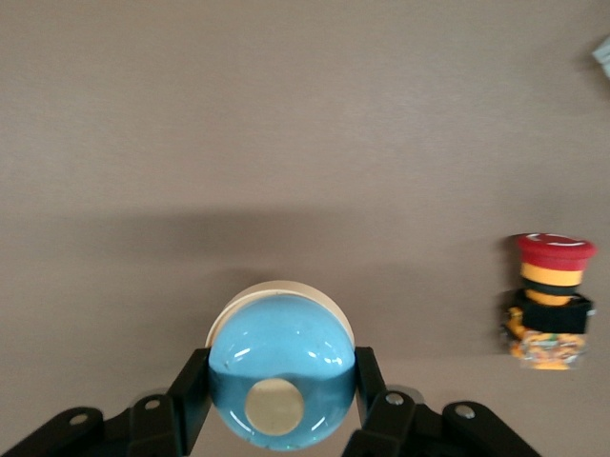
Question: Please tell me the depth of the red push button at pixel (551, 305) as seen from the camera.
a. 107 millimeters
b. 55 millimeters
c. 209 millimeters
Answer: c.

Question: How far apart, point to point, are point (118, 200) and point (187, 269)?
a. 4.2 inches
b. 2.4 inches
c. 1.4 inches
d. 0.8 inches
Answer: b.

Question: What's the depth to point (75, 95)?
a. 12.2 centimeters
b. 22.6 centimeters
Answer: b.

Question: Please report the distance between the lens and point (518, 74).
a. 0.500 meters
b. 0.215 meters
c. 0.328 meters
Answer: b.

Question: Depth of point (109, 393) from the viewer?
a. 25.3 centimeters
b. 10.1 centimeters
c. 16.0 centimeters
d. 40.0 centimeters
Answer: a.

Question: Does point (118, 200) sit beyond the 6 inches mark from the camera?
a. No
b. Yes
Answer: b.

